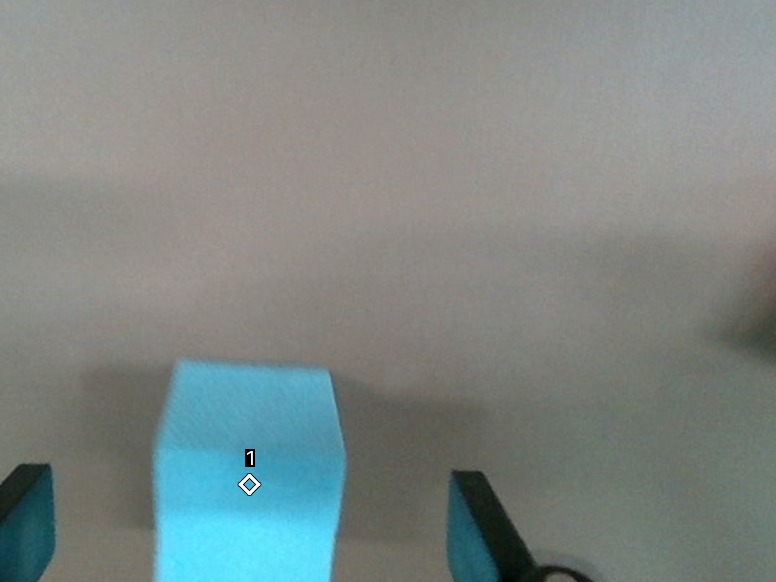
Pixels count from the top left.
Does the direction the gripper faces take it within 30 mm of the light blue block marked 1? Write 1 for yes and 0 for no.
1
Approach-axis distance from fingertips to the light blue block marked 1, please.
Roughly 40 mm.
